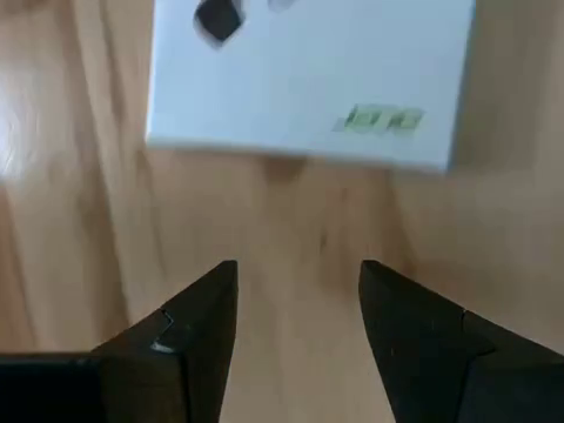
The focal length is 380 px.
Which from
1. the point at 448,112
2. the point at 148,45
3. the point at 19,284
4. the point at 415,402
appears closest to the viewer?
the point at 415,402

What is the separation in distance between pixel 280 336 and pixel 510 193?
8.4 cm

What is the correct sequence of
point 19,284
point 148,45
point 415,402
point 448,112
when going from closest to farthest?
1. point 415,402
2. point 448,112
3. point 148,45
4. point 19,284

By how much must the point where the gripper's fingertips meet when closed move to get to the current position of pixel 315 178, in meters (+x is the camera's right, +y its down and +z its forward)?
(0.003, -0.030, 0.011)

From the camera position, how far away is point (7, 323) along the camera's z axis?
0.499 ft

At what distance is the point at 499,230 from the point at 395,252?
3.0 cm

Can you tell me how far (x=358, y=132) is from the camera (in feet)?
0.331

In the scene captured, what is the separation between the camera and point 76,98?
0.134 metres

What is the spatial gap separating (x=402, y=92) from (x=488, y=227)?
0.048 meters

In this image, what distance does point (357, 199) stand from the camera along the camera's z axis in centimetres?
11.8

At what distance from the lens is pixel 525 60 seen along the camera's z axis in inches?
4.12

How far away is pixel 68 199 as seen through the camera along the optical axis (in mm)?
140

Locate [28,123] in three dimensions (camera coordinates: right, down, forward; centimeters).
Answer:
(-9.5, -3.3, 13.9)

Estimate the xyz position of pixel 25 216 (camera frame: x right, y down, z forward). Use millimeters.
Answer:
(-100, 2, 144)

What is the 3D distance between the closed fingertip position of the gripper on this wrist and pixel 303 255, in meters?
0.015

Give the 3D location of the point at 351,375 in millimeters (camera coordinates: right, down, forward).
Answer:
(23, 54, 125)

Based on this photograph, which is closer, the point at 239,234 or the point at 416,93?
the point at 416,93

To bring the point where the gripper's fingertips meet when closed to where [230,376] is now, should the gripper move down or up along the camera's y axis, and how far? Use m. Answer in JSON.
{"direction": "down", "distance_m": 0.039}

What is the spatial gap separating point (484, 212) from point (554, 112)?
1.26 inches

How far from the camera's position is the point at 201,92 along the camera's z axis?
0.352 feet

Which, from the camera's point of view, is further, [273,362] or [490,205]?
[273,362]

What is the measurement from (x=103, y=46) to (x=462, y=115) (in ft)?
0.389

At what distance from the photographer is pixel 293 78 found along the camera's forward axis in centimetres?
10.2

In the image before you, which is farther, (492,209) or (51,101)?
(51,101)

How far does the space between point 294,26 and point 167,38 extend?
3.7 centimetres

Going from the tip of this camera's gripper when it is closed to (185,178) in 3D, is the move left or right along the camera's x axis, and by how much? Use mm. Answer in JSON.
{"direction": "left", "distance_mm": 40}

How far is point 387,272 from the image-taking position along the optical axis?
9.7cm
